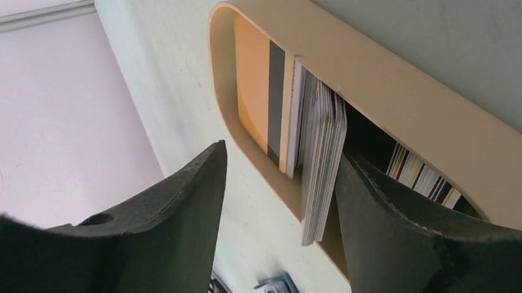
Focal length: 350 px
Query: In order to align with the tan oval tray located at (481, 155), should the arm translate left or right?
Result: right
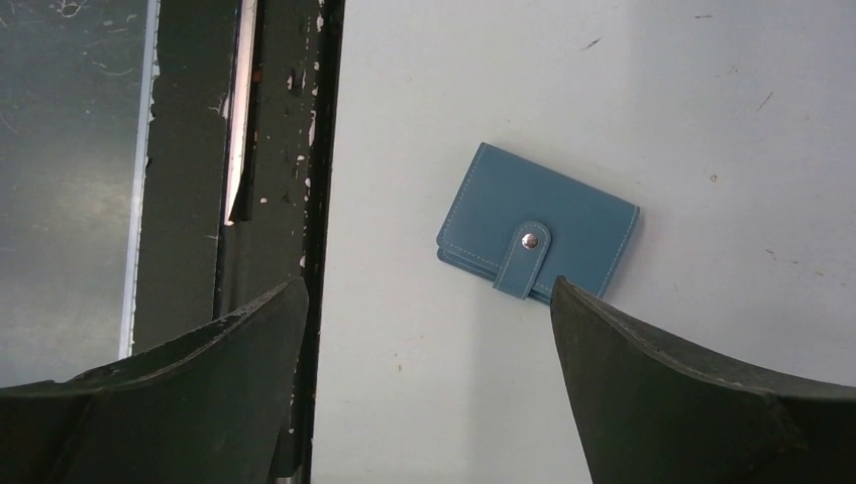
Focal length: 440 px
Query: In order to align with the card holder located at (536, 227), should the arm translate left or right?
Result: right
